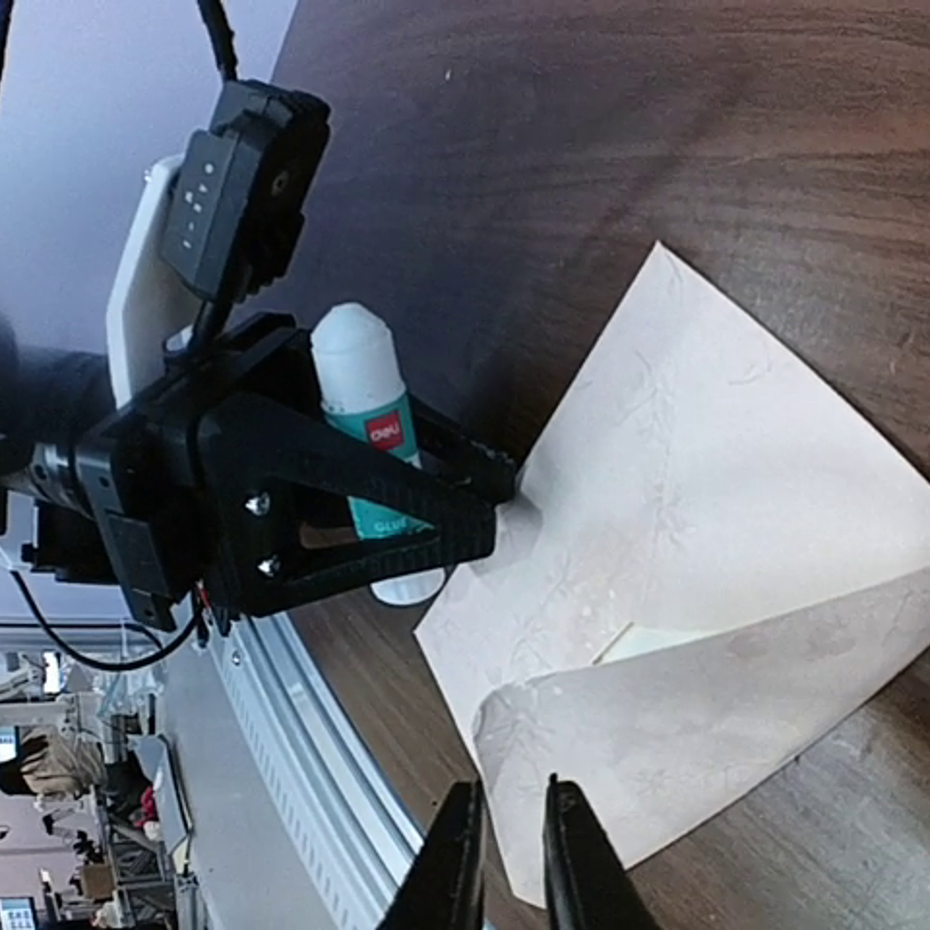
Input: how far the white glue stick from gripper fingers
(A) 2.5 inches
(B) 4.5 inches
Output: B
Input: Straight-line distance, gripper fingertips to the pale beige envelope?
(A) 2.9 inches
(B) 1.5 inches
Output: A
